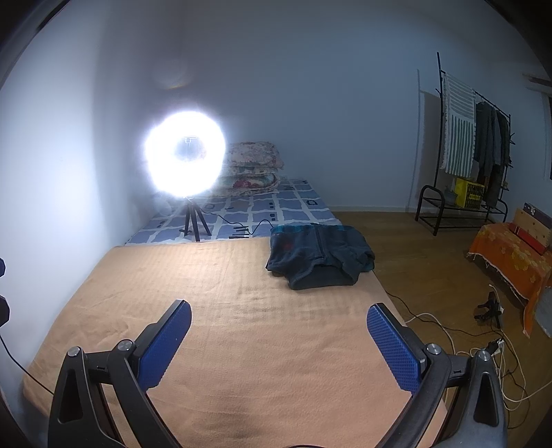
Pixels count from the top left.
dark teal bundled garment in frame:
True
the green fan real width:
Not in frame
pixel of the tan blanket-covered bed:
[225, 327]
